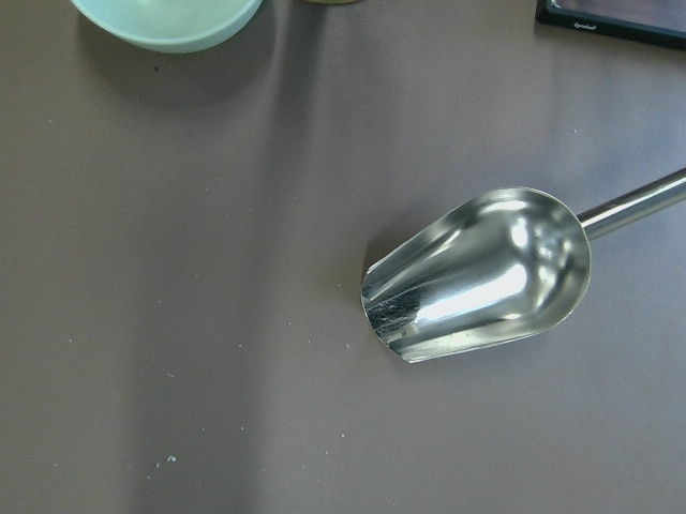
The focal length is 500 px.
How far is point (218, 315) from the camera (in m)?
0.346
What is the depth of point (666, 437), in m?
0.362
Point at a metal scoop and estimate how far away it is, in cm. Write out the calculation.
Pixel: (496, 272)
Opposite edges: (512, 189), (547, 329)
Apparent size = √((547 - 512)² + (329 - 189)²) = 144 px
Real size ≈ 9.5 cm
Depth = focal length · real size / apparent size = 500 · 9.5 / 144 = 33.0 cm
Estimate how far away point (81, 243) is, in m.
0.342
